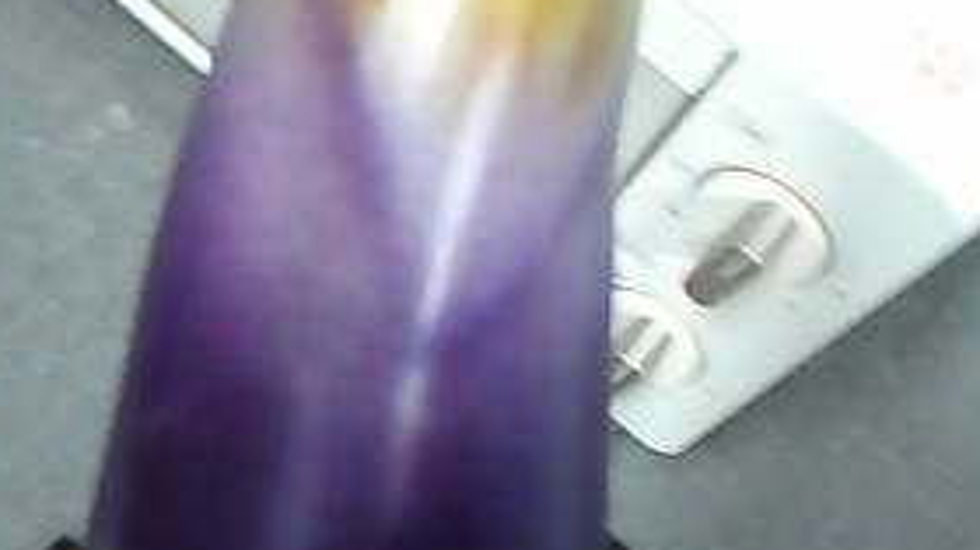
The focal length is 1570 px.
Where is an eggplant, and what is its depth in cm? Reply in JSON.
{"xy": [379, 425], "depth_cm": 8.2}
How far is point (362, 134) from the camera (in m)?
0.084
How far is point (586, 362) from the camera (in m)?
0.089
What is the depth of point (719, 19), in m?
0.351
